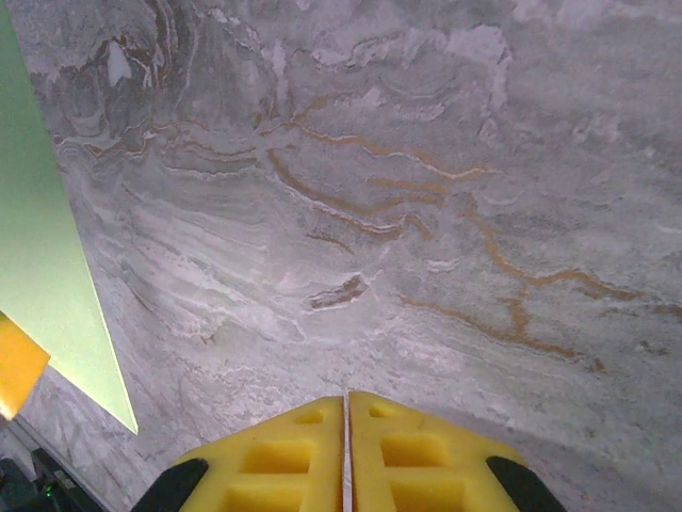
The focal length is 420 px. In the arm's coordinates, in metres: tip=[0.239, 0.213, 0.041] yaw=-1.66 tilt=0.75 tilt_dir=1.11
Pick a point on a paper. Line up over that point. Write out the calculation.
Paper: pixel (48, 296)
Going straight down, the gripper lands at: (411, 370)
Offset right in the image ≈ -0.128 m
Offset up in the image ≈ 0.011 m
Image right, in the arm's axes = (cos(yaw), sin(yaw)) = (cos(-1.66), sin(-1.66)) = (-0.089, -0.996)
Image up, in the arm's axes = (-sin(yaw), cos(yaw)) = (0.996, -0.089)
Move = offset right × image right + offset up × image up = -0.128 × (-0.089, -0.996) + 0.011 × (0.996, -0.089) = (0.022, 0.127) m
New position = tip + move = (0.239, 0.213) + (0.022, 0.127) = (0.261, 0.340) m
Length of the move = √(0.022² + 0.127²) = 0.129 m
Already lined up (within 0.02 m)? 0.129 ≥ 0.02, so no
